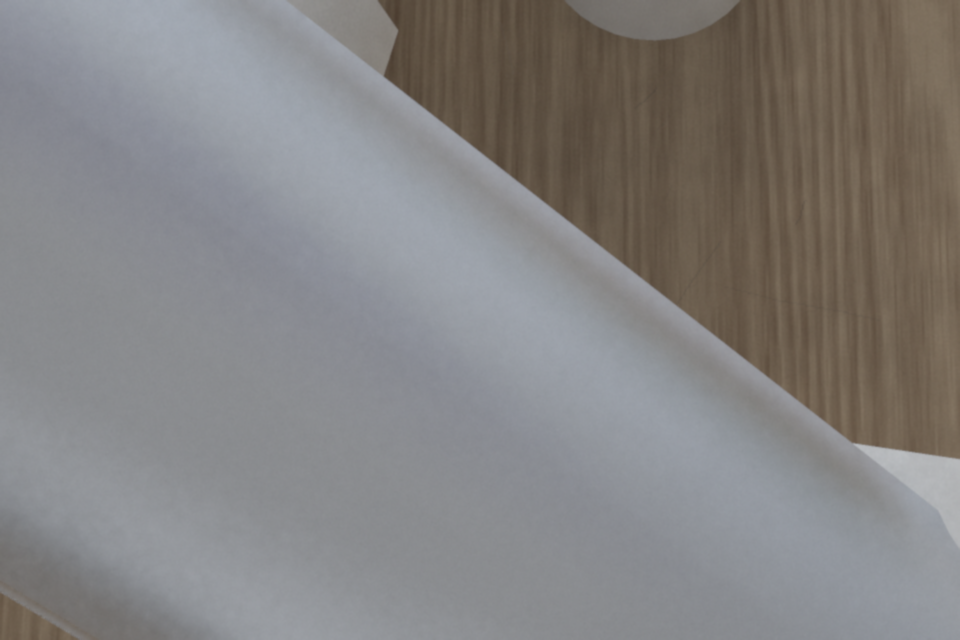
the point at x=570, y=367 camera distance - 6 inches
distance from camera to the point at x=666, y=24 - 20 inches
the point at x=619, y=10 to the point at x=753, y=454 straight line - 14 inches
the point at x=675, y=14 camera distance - 20 inches
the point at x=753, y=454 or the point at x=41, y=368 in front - the point at x=41, y=368
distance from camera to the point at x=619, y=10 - 20 inches
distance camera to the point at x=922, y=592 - 7 inches
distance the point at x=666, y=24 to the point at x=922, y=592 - 14 inches
